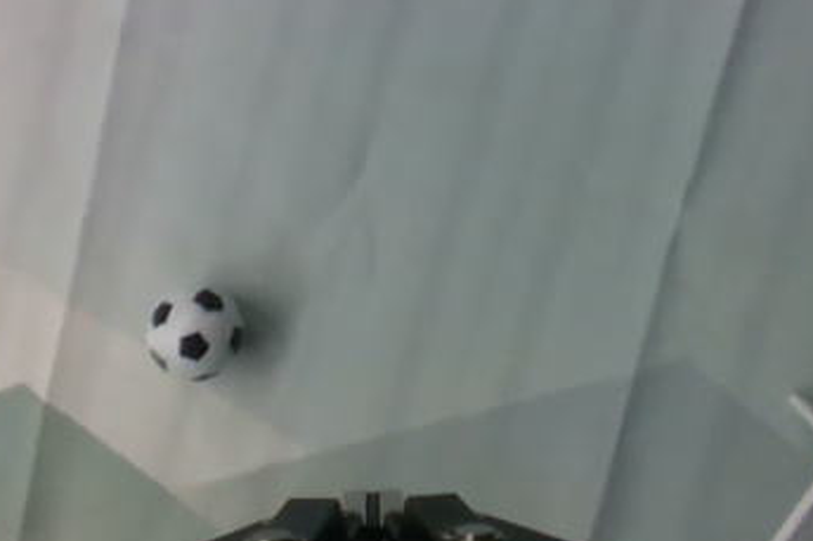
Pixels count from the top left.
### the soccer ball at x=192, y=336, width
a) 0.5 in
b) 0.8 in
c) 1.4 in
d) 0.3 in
c

